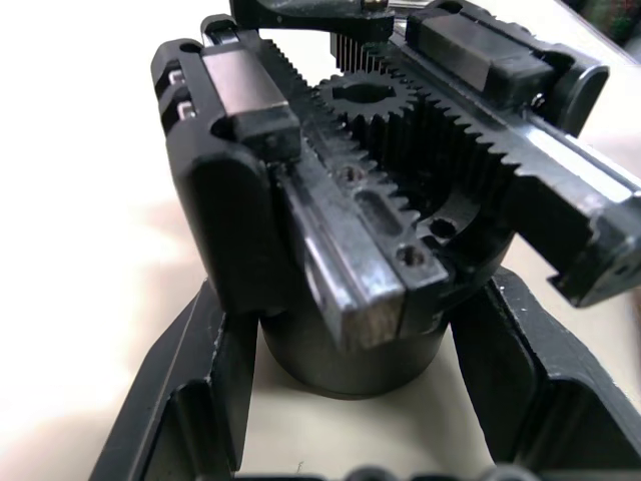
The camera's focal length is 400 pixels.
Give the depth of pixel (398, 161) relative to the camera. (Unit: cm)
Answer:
The distance between the camera and pixel (398, 161) comes out to 6.6 cm.
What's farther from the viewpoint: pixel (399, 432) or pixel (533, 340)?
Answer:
Depth comparison of pixel (399, 432) and pixel (533, 340): the farther is pixel (399, 432).
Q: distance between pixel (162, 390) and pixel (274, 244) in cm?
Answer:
Between pixel (162, 390) and pixel (274, 244), the distance is 2.7 cm.
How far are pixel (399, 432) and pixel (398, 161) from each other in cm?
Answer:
Pixel (399, 432) and pixel (398, 161) sit about 5.8 cm from each other.
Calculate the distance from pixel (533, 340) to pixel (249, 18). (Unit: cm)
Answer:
Between pixel (533, 340) and pixel (249, 18), the distance is 7.4 cm.
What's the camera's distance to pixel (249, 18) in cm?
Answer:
Measured from the camera, pixel (249, 18) is 7.4 cm away.
